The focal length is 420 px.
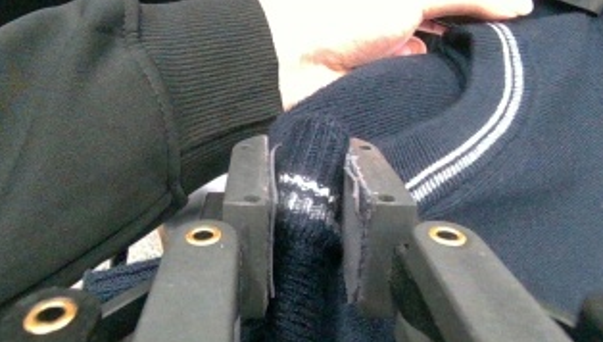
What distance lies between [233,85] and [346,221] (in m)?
0.099

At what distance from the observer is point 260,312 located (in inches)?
3.39

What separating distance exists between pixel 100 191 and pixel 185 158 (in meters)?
0.036

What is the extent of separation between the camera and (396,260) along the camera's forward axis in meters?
0.083

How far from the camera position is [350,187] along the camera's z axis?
9.6cm

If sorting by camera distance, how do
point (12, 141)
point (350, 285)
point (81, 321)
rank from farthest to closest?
point (12, 141) > point (350, 285) > point (81, 321)

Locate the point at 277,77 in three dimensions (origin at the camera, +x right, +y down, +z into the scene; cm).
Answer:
(-1.1, -4.2, 18.6)

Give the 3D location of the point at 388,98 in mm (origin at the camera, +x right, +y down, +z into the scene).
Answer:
(34, -29, 169)

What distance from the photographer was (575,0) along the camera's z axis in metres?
0.228

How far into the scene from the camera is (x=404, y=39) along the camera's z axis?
0.665 feet

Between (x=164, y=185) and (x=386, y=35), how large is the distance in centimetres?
12.1

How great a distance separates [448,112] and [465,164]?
2.6 cm

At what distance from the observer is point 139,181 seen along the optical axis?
0.160 meters

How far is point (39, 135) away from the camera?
0.451ft

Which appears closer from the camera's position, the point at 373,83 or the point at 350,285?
the point at 350,285

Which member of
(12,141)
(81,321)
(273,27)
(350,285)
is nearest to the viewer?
(81,321)

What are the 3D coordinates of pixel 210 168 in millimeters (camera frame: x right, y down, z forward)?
(-41, -1, 183)

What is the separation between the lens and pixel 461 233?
0.076m

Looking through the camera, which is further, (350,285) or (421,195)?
(421,195)

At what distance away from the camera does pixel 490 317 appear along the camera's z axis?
0.187 feet

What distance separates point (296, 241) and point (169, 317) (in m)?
0.045

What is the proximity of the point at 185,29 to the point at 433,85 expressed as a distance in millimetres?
108

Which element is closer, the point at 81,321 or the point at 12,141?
the point at 81,321
